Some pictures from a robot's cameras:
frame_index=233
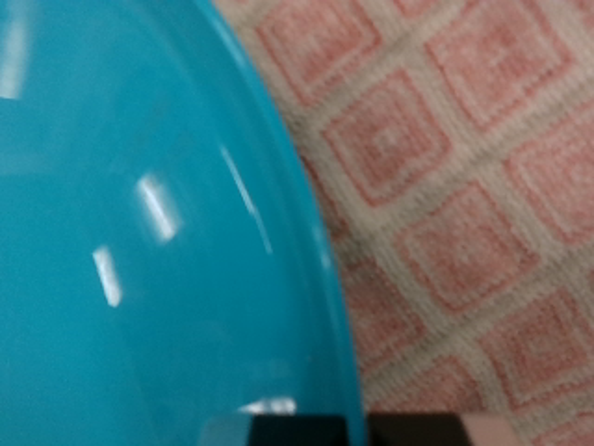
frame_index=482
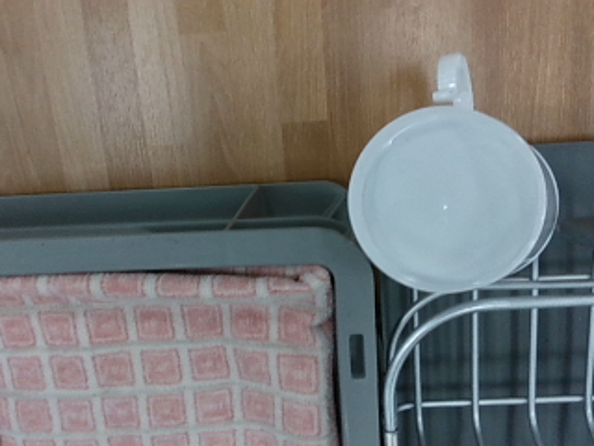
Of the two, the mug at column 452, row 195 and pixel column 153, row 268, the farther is pixel column 153, row 268.
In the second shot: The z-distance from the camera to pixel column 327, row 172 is 13.2 in.
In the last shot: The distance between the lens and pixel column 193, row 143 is 13.2 in.
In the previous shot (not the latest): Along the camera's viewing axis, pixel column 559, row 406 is 3.7 in out.
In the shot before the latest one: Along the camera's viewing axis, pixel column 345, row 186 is 3.9 in out.
